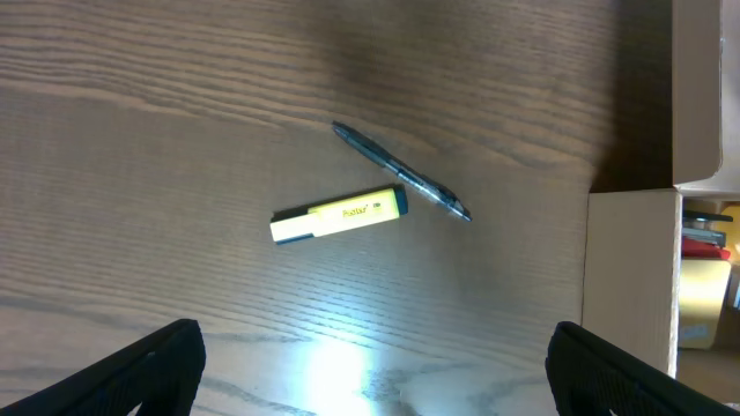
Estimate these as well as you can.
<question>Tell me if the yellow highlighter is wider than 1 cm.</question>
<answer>Yes</answer>
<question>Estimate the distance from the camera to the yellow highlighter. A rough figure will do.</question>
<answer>Around 32 cm</answer>
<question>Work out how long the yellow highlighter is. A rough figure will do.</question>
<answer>Around 12 cm</answer>
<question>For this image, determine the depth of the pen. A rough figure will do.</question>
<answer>Around 32 cm</answer>
